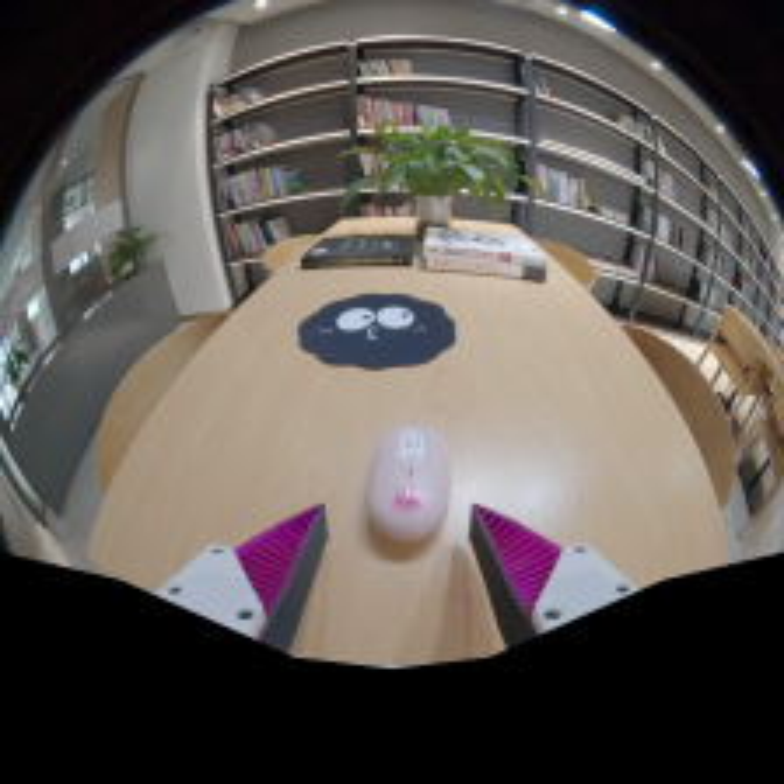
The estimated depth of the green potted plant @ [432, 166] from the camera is 55.9 centimeters.
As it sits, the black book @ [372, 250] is 3.0 centimeters tall.
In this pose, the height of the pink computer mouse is 3.6 centimeters.
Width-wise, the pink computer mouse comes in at 5.6 centimeters.
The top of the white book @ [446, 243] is 5.3 centimeters above the work surface.
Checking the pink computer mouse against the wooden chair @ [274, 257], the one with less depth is the pink computer mouse.
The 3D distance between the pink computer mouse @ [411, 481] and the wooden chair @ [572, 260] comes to 103.4 centimeters.
